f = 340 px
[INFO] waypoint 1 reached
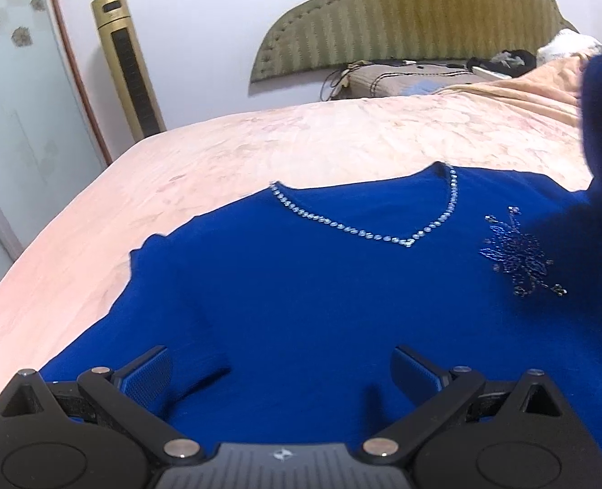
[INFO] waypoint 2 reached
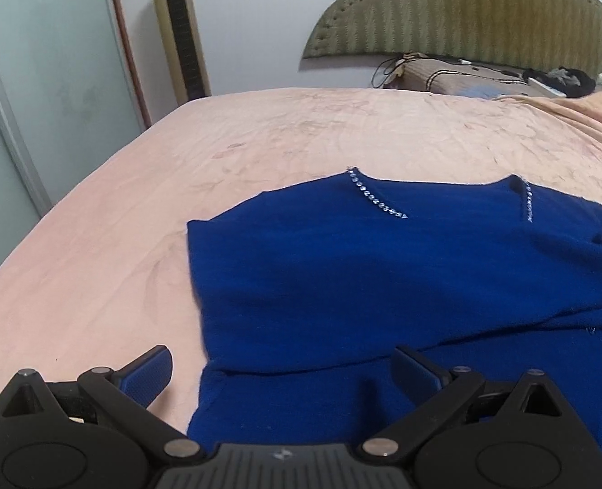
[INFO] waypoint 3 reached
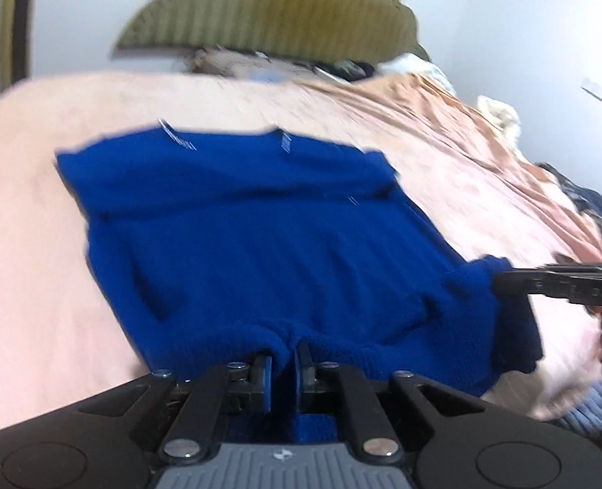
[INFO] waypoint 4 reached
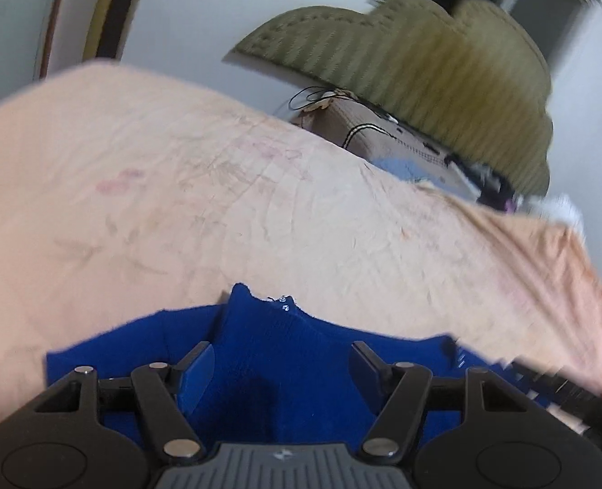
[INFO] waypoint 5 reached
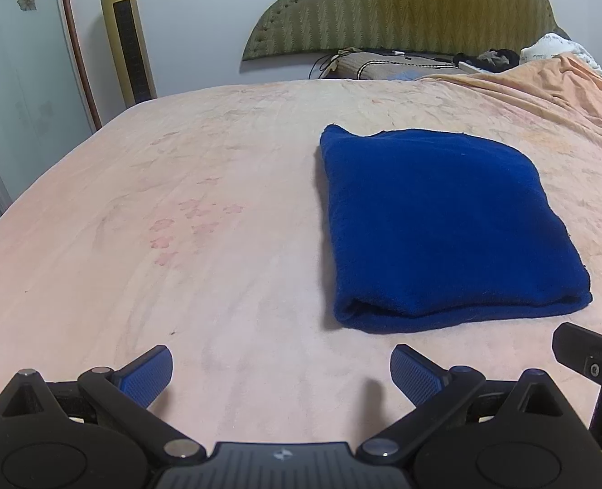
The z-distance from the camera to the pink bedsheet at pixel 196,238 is 274mm.
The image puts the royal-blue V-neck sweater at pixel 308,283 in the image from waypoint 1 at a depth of 224mm.
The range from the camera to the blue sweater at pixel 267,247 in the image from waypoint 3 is 303mm.
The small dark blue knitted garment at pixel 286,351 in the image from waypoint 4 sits 212mm from the camera.
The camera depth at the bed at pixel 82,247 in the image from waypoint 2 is 283mm.
